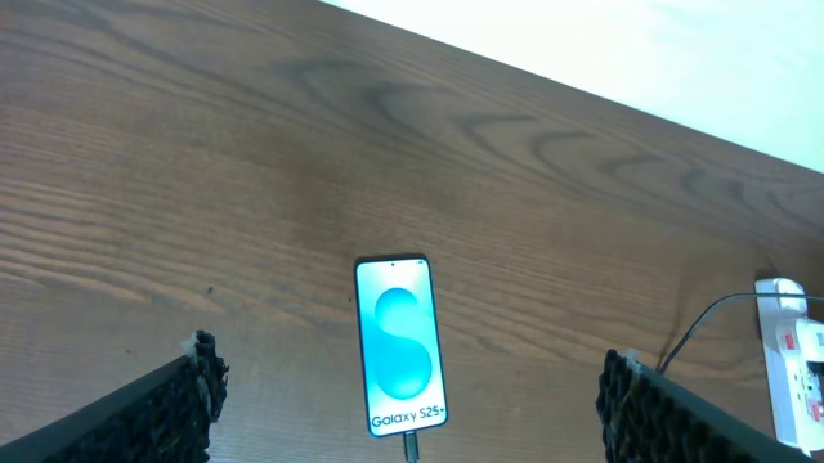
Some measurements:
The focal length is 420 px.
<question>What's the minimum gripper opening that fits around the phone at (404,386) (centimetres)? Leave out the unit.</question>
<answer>7.5</answer>
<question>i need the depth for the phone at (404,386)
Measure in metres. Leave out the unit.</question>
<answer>0.383</answer>
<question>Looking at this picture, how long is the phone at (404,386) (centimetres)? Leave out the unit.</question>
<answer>16.0</answer>
